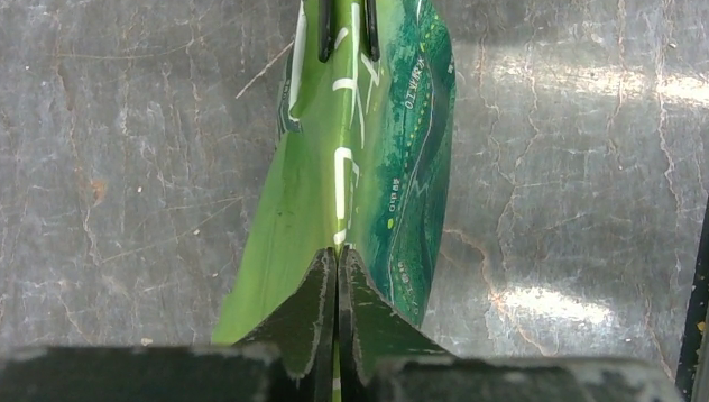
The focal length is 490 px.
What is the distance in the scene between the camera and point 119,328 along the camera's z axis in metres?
0.376

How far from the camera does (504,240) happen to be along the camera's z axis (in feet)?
1.111

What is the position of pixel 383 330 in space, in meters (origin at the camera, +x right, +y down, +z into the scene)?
(0.005, 0.023, 0.086)

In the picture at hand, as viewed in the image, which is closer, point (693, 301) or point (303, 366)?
point (303, 366)

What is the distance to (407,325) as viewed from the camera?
0.090 m

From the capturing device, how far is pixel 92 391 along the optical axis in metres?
0.032

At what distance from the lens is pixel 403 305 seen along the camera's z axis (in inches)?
8.87

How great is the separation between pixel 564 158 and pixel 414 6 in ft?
0.557

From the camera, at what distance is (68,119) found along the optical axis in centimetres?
38.3

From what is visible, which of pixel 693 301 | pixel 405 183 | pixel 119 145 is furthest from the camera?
pixel 119 145

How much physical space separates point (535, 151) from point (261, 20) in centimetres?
22.1

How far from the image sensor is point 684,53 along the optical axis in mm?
325

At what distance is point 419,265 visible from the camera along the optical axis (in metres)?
0.249

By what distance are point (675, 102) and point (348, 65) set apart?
277 mm

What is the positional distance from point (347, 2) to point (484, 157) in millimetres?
208

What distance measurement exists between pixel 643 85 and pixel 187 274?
0.352 m

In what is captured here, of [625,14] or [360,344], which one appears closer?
[360,344]

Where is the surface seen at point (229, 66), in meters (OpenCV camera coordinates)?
(-0.095, -0.102, 0.366)

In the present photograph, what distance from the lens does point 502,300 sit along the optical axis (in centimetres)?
33.8

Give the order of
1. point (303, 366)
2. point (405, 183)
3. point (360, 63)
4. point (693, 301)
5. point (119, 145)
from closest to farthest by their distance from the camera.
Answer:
point (303, 366) < point (360, 63) < point (405, 183) < point (693, 301) < point (119, 145)

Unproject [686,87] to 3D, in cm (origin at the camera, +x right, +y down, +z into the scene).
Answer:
(22.1, -7.6, 32.5)

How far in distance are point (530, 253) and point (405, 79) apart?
17.7 cm

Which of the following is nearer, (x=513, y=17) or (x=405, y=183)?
(x=405, y=183)
